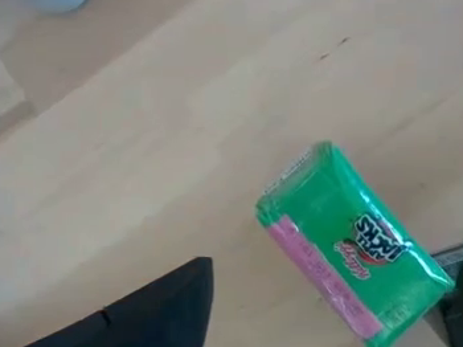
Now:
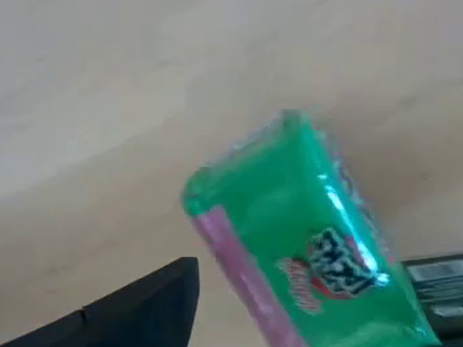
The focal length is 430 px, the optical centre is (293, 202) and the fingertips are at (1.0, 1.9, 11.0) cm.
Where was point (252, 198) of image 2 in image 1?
[307, 204]
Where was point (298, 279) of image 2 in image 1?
[350, 255]
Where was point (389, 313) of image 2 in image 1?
[418, 269]
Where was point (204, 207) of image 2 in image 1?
[274, 218]
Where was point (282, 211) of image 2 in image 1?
[330, 209]
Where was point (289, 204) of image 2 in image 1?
[333, 203]
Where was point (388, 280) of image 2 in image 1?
[412, 245]
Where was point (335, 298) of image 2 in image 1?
[378, 264]
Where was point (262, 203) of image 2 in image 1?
[315, 206]
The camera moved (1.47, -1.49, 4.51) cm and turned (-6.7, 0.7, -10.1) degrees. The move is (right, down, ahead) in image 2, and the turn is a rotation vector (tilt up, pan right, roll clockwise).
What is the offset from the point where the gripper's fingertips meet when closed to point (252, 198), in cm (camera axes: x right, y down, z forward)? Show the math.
In image 1: (307, 204)
Lens distortion: small
Without the rotation = (307, 204) rotated by (6.7, -0.7, 10.1) degrees = (306, 156)
Disparity in x = 306 - 252 = 54 px
Pixels from centre = 306 - 293 = 13 px
Depth = (focal length × move right - pixels from centre × move ahead) / disparity = (430 × 1.47 - 13 × 4.51) / 54 = (632.1 - 58.63) / 54 = 573.47 / 54 = 10.6 cm
Right of the camera = (x - centre x) × depth / focal length = (252 - 293) × 10.6 / 430 = -1.0 cm
Down from the camera = (y - centre y) × depth / focal length = (198 - 202) × 10.6 / 430 = -0.1 cm
Offset = (right, down, depth) - fingertips = (-1.0, -0.1, 10.6) - (1.0, 1.9, 11.0) = (-2.0, -2.0, -0.4) cm
Between the fingers? no
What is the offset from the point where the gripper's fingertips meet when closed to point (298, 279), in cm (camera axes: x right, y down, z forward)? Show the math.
In image 1: (350, 255)
Lens distortion: small
Without the rotation = (350, 255) rotated by (6.7, -0.7, 10.1) degrees = (339, 213)
Disparity in y = 213 - 279 = -66 px
Pixels from centre = 213 - 202 = 11 px
Depth = (focal length × move down - pixels from centre × move ahead) / disparity = (430 × (-1.49) - 11 × 4.51) / (-66) = (-640.7 - 49.61) / (-66) = -690.31 / (-66) = 10.5 cm
Right of the camera = (x - centre x) × depth / focal length = (298 - 293) × 10.5 / 430 = 0.1 cm
Down from the camera = (y - centre y) × depth / focal length = (279 - 202) × 10.5 / 430 = 1.9 cm
Offset = (right, down, depth) - fingertips = (0.1, 1.9, 10.5) - (1.0, 1.9, 11.0) = (-0.9, 0.0, -0.5) cm
Between the fingers? yes
